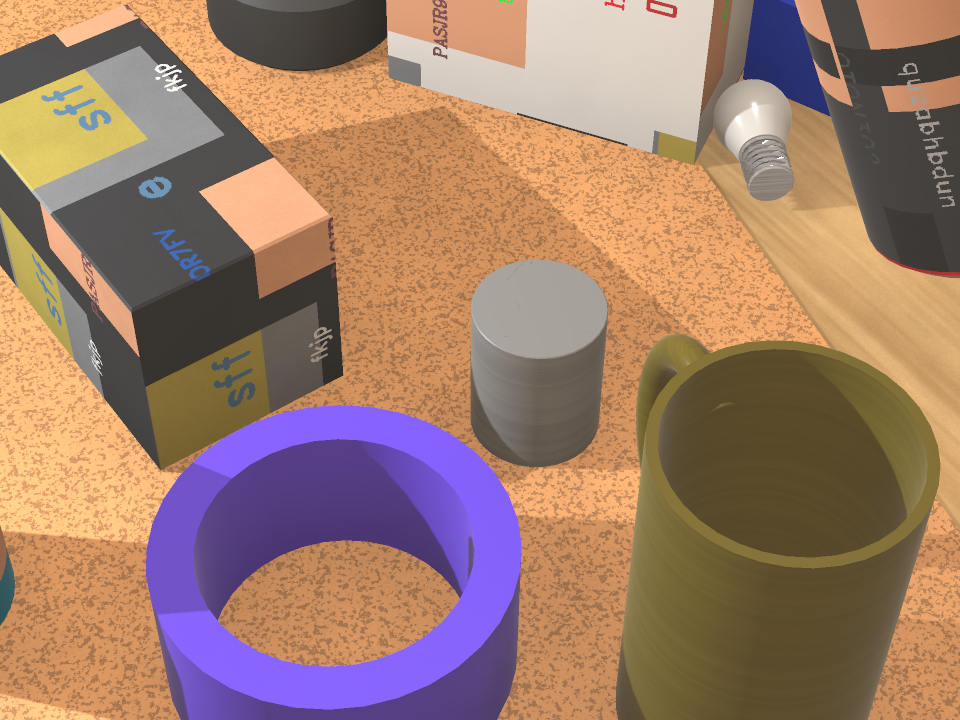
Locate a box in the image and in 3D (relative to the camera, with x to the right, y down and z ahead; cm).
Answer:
(161, 237), at (-9.4, -3.6, 55.8)

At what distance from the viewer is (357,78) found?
72.1 centimetres

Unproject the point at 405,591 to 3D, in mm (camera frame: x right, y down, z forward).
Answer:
(-22, 69, 563)

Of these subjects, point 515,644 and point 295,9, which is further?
point 295,9

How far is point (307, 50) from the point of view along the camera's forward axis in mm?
711

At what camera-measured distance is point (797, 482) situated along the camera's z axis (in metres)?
0.51

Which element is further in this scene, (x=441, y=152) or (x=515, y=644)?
(x=441, y=152)

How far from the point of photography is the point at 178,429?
584 millimetres

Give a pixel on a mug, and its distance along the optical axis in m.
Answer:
(779, 489), 0.515 m

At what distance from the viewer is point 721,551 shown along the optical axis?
1.425 feet

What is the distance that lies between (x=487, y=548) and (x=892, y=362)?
18.3 cm

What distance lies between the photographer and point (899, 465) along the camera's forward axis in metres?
0.47

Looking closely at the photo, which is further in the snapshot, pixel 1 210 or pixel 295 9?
pixel 295 9

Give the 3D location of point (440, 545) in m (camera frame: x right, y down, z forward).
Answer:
(-0.012, 0.054, 0.556)

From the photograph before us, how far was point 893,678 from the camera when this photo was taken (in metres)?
0.54

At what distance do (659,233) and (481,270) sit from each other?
0.07m

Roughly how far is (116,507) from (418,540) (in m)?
0.10

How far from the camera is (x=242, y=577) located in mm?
563

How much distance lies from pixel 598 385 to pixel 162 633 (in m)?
0.16
